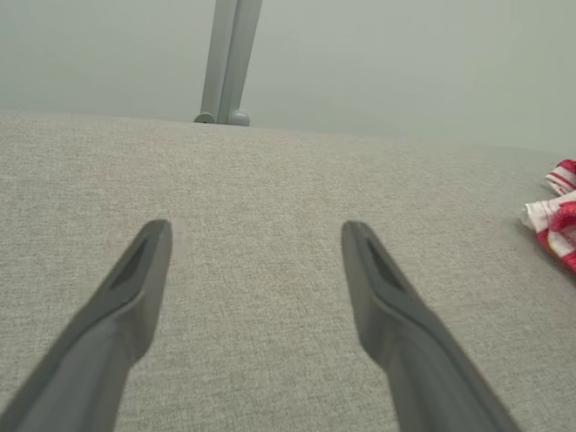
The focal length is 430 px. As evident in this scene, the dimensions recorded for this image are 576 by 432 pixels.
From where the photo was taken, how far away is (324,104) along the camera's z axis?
79.5 centimetres

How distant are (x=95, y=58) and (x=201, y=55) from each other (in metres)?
0.161

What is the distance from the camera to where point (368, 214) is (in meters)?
0.302

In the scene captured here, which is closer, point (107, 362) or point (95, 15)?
point (107, 362)

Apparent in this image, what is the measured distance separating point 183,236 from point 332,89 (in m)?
0.615

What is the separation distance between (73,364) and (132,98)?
0.663 metres

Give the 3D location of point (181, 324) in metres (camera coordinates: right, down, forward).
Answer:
(-0.048, 0.049, 0.187)

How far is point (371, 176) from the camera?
0.358 meters

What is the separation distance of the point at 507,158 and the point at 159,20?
49.7 centimetres

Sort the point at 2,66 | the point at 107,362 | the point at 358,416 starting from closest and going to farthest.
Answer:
the point at 107,362 < the point at 358,416 < the point at 2,66

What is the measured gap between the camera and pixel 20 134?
28.4cm

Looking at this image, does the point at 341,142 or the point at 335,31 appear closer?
the point at 341,142

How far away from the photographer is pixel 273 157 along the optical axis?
348 millimetres

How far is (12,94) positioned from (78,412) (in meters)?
0.677

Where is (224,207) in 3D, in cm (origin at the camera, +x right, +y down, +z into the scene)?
(-4.0, -0.5, 26.5)

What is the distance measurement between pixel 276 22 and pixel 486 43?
0.430 m

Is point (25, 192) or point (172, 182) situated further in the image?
point (172, 182)

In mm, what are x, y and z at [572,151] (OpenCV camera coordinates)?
(710, -162, 1122)

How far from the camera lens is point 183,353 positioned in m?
0.176

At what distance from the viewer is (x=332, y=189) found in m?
0.320

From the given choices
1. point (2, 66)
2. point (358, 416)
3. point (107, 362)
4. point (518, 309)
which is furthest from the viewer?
point (2, 66)

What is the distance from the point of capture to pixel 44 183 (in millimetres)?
240

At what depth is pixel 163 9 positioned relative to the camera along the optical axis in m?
0.591
